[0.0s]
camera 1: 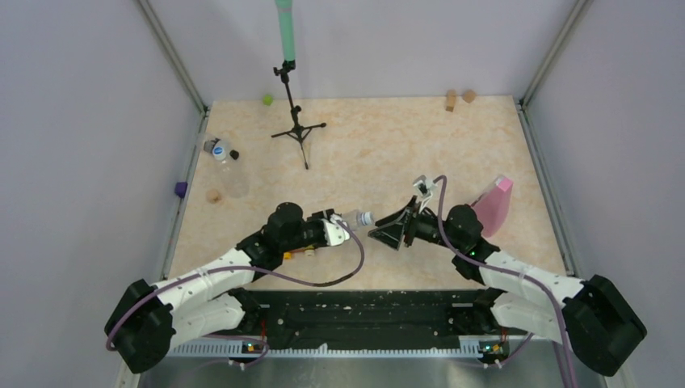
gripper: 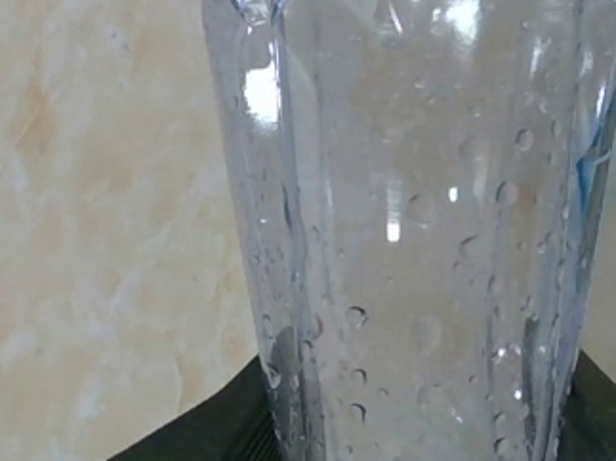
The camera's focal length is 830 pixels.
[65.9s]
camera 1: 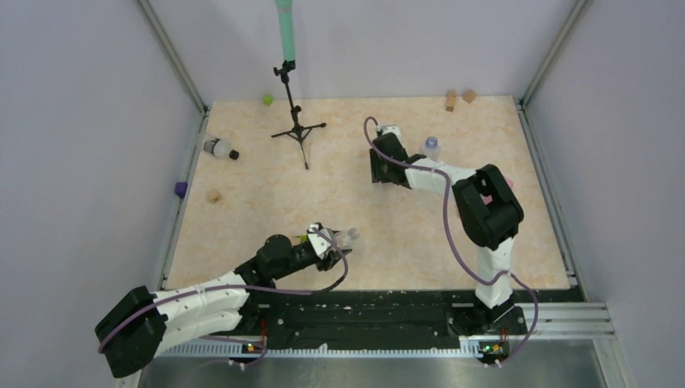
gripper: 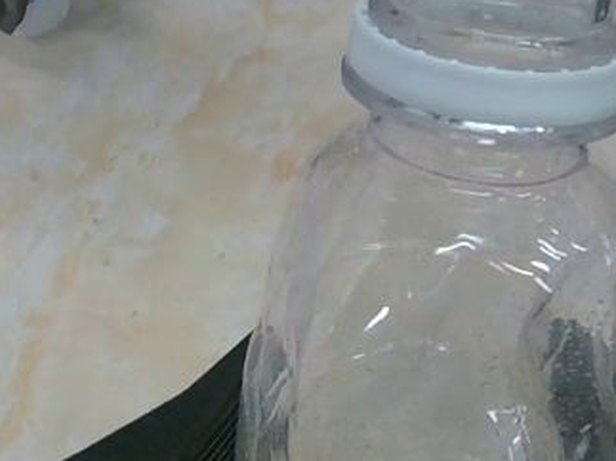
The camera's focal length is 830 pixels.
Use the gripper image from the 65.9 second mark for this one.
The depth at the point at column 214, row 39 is 35.8 centimeters.
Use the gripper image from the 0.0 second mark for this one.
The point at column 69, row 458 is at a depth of 36.5 centimeters.
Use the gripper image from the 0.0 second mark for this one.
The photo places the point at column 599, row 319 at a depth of 24.4 centimeters.
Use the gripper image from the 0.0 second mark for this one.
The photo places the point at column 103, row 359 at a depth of 36.6 centimeters.
